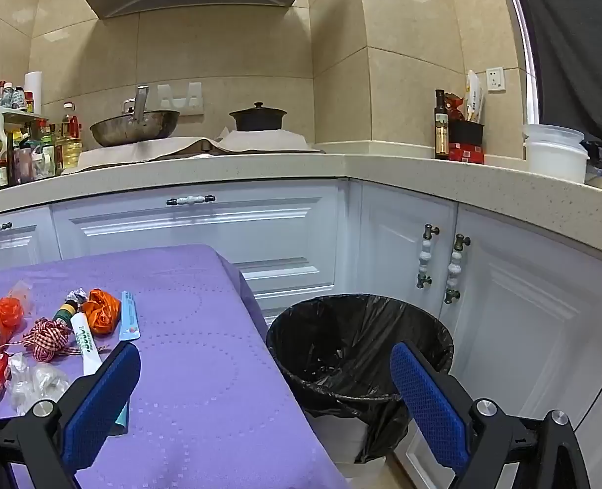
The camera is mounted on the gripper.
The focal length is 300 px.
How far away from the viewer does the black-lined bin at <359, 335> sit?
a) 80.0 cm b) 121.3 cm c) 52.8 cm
c
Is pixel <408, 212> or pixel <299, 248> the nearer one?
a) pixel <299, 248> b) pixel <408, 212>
b
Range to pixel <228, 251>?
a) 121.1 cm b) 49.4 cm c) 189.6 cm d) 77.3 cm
d
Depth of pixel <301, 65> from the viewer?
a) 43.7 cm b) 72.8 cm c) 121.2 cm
c
